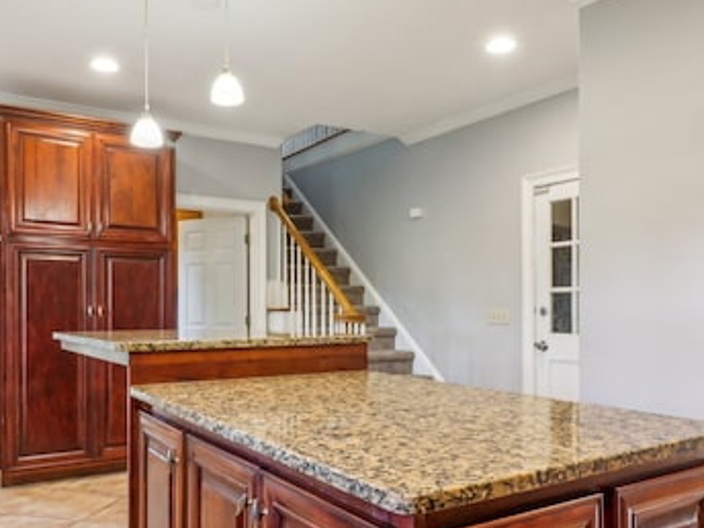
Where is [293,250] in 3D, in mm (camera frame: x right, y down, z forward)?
(-509, -101, 5596)

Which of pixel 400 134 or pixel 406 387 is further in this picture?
pixel 400 134

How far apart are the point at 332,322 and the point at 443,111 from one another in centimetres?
179

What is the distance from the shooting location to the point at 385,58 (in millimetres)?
4029

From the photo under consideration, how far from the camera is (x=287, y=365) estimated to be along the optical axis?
7.35ft

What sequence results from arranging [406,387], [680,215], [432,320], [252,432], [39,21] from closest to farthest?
1. [252,432]
2. [406,387]
3. [680,215]
4. [39,21]
5. [432,320]

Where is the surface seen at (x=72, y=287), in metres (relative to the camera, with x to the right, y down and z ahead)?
(-1.82, 0.15, 4.11)

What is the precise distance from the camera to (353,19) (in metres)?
3.49

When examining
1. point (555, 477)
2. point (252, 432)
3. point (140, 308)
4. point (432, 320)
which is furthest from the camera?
point (432, 320)

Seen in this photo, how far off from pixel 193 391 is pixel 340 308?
340cm

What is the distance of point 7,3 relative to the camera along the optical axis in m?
3.14

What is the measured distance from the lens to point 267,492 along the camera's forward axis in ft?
4.03

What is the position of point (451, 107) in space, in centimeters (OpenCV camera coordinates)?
(71, -113, 501)

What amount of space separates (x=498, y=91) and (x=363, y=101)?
0.92 metres

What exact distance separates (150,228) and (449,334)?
8.05ft

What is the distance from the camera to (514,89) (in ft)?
15.2

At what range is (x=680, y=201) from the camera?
111 inches

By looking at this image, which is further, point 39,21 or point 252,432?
point 39,21

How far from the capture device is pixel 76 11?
326 cm

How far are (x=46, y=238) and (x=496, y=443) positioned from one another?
3628mm

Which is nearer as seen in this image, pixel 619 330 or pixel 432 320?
pixel 619 330

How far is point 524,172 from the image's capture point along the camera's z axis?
15.5 feet

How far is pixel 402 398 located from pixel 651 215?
171 cm
